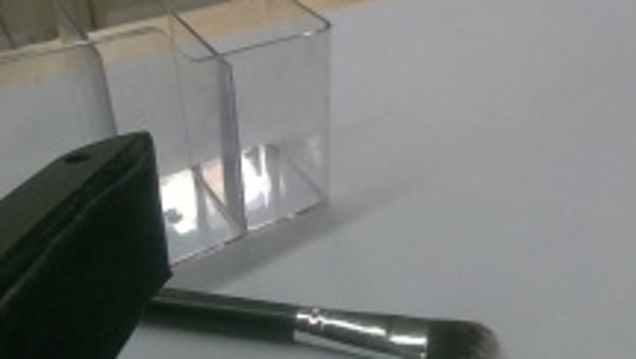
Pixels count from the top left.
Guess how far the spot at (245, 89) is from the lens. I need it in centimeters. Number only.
22.9

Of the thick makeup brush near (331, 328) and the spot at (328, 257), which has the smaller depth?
thick makeup brush near (331, 328)

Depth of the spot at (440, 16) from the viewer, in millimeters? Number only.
449

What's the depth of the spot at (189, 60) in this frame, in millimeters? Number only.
212

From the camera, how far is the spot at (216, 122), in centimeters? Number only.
23.0

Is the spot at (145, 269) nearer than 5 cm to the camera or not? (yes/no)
no

